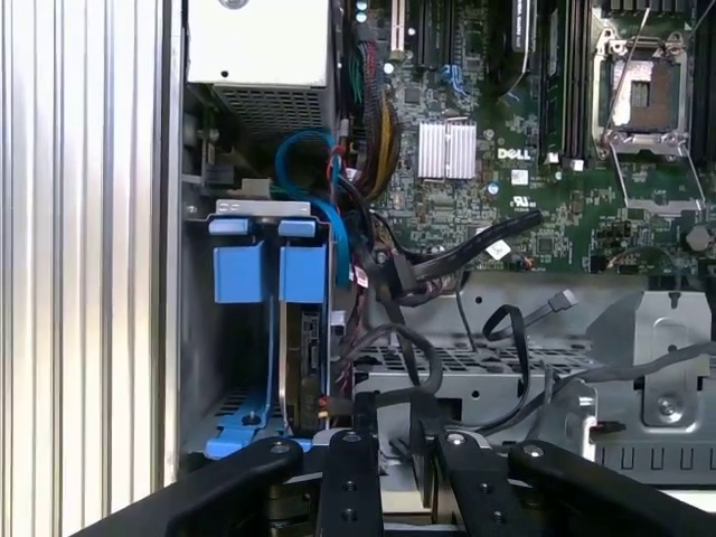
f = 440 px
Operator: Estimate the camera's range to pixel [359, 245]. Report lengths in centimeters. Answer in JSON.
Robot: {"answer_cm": 24.6}
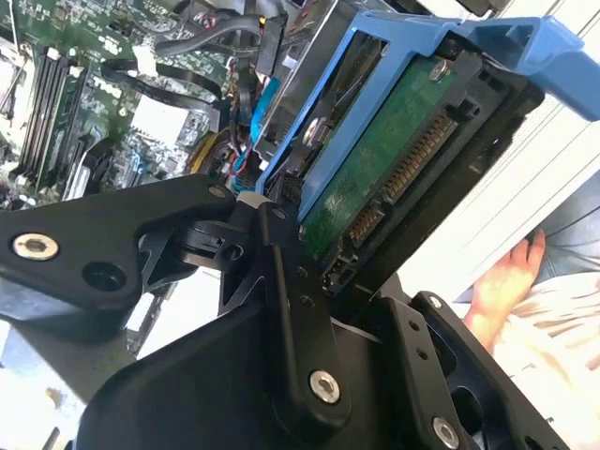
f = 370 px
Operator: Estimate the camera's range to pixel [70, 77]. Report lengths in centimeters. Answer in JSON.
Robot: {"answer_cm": 32.6}
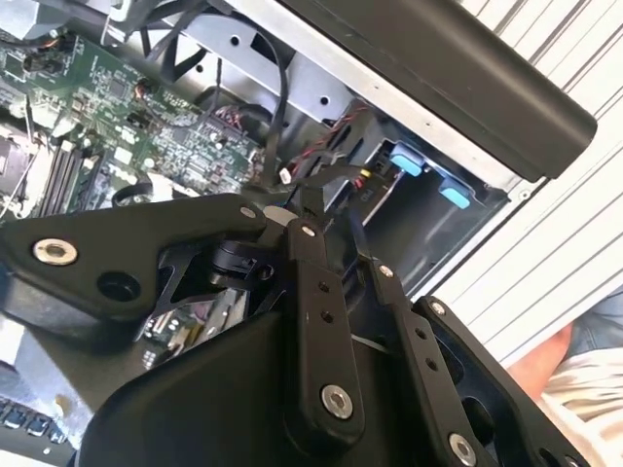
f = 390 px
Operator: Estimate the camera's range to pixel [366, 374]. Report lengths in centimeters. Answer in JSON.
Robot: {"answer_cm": 8.3}
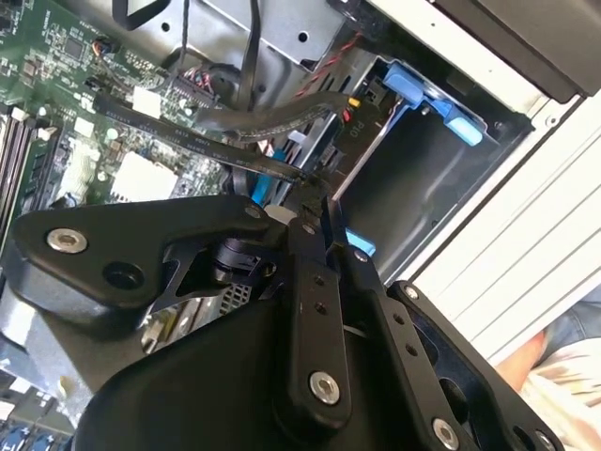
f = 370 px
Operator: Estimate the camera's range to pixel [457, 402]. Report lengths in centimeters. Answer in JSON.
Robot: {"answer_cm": 9.2}
